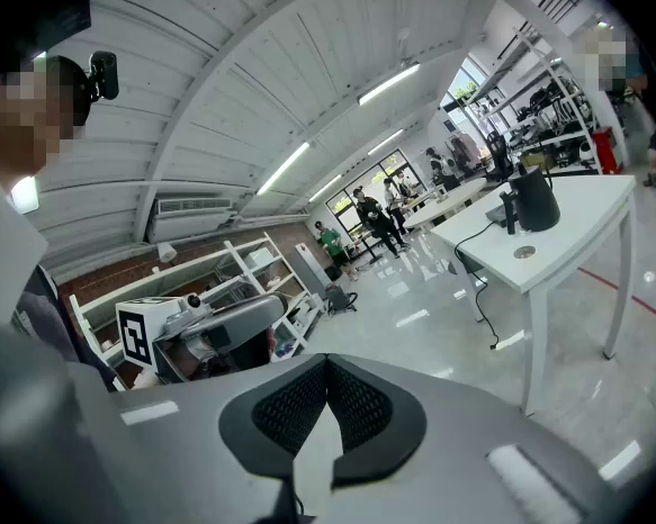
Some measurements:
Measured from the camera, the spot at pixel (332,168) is 166.7 inches away.
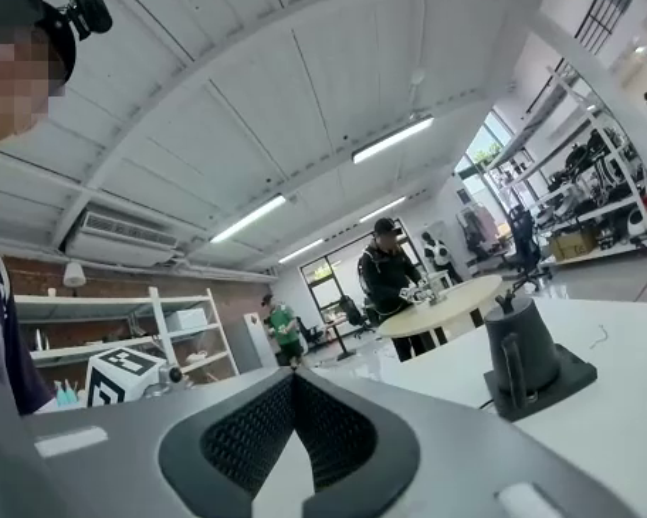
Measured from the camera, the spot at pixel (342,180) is 140.7 inches away.
